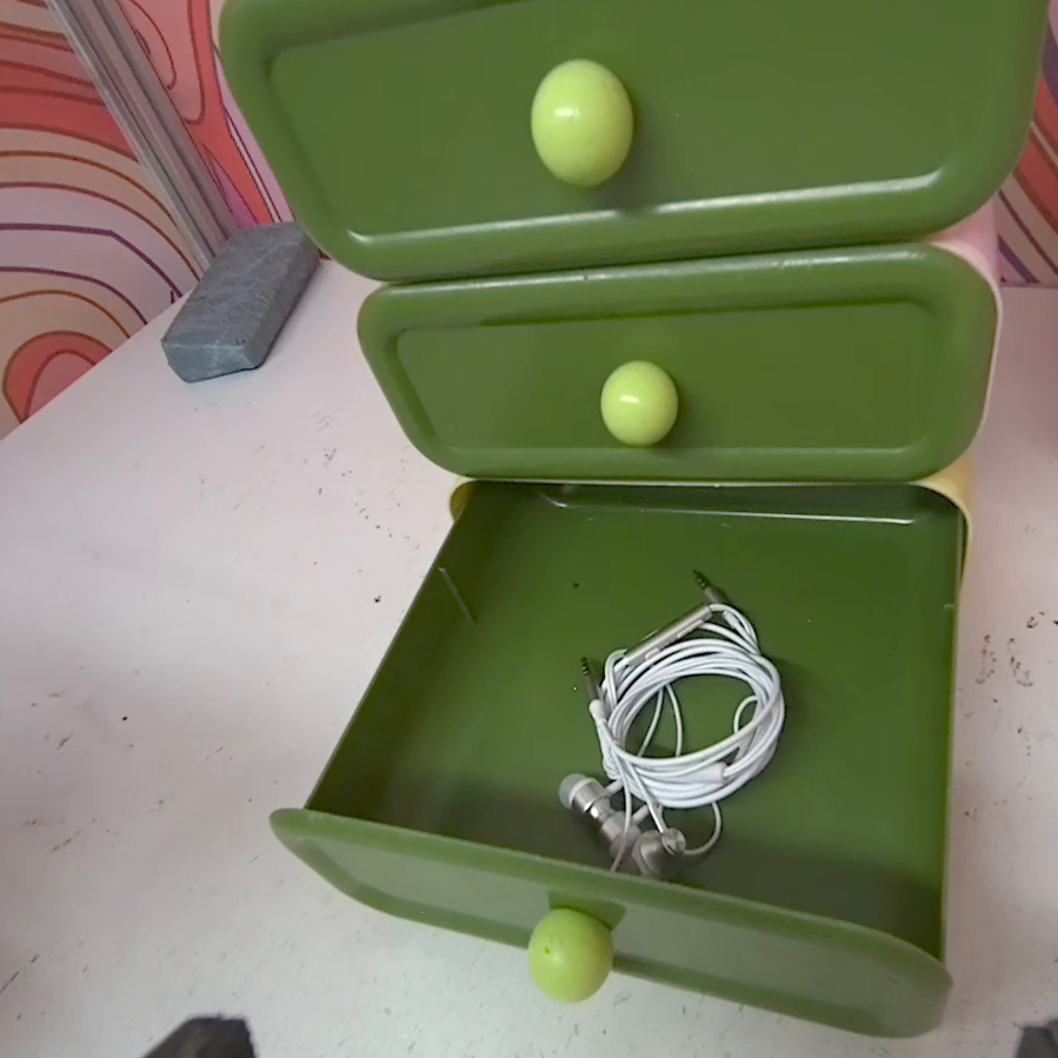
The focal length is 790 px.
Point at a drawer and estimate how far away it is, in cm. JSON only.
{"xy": [814, 51], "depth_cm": 18.2}
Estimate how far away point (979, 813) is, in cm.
26.4
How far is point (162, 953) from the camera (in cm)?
29.5
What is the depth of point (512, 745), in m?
0.320
